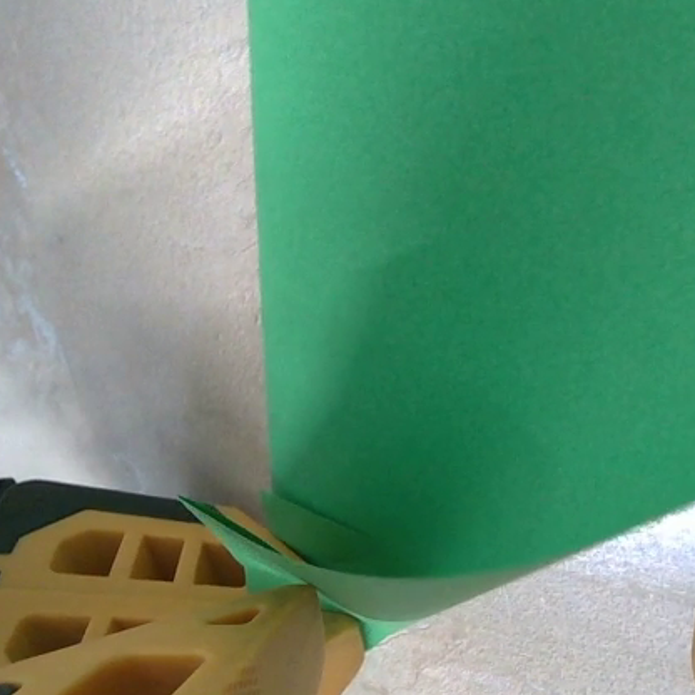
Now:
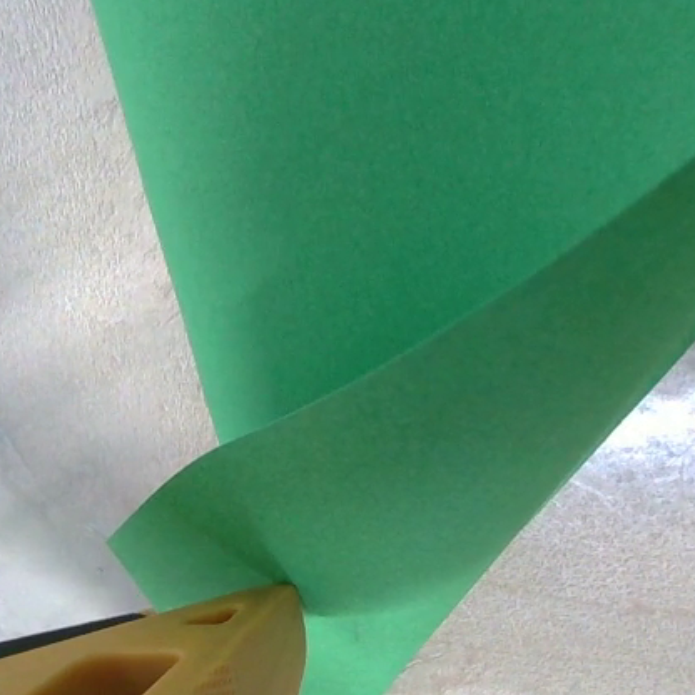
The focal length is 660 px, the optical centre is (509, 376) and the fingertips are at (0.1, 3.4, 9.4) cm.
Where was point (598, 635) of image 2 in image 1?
[588, 617]
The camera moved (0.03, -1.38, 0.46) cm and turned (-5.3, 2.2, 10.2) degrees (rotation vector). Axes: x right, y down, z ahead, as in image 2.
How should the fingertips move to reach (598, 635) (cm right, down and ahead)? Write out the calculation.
Match in image 1: (588, 617)
Lens distortion: small
With the camera's turn undone = (588, 617) rotated by (5.3, -2.2, -10.2) degrees = (595, 534)
Disparity in y = 534 − 635 = -101 px
Pixels from centre = 534 − 376 = 158 px
Depth = (focal length × move down − pixels from centre × move ahead) / disparity = (660 × (-1.38) − 158 × 0.46) / (-101) = (-910.8 − 72.68) / (-101) = -983.48 / (-101) = 9.7 cm
Right of the camera = (x − centre x) × depth / focal length = (598 − 509) × 9.7 / 660 = 1.3 cm
Down from the camera = (y − centre y) × depth / focal length = (635 − 376) × 9.7 / 660 = 3.8 cm
Offset = (right, down, depth) − fingertips = (1.3, 3.8, 9.7) − (0.1, 3.4, 9.4) = (1.2, 0.4, 0.3) cm
Between the fingers? yes
